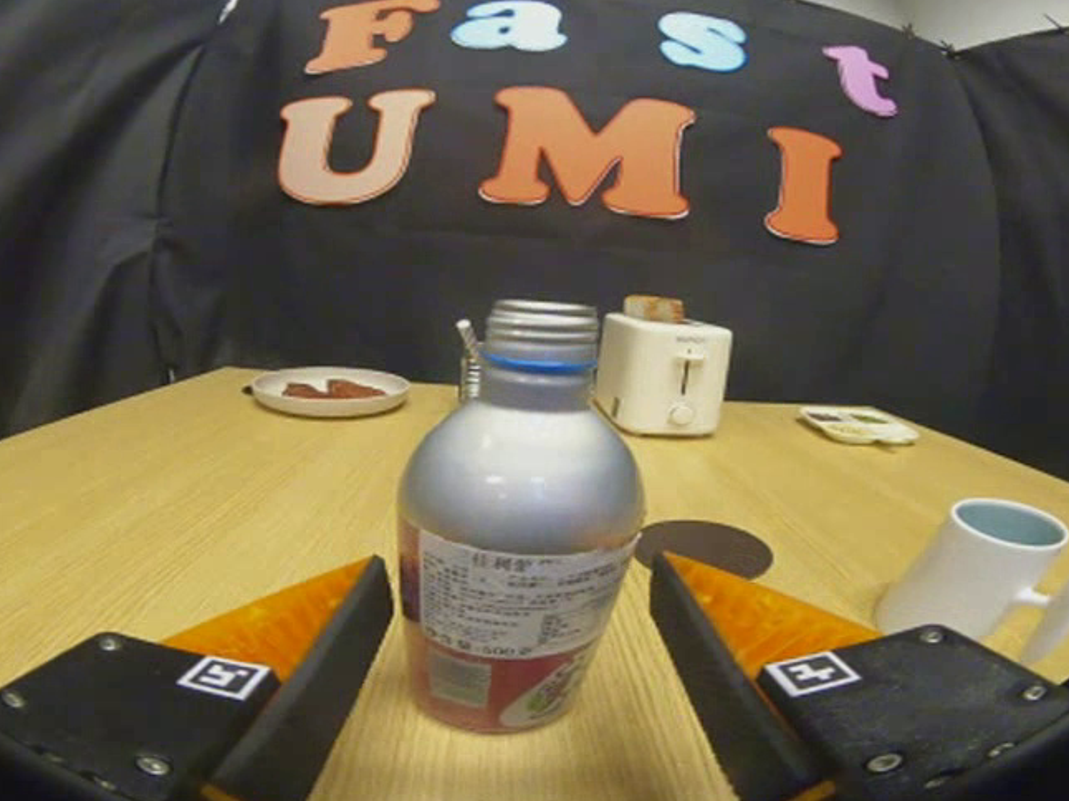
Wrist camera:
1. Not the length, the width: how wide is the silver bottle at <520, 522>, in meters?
Around 0.066 m across.
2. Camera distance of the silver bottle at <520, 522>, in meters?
0.130 m or so.
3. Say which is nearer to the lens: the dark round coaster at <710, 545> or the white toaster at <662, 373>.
That would be the dark round coaster.
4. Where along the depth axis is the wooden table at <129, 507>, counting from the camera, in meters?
0.307 m, roughly.
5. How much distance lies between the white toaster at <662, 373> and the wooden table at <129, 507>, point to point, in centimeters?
Approximately 53.5 cm.
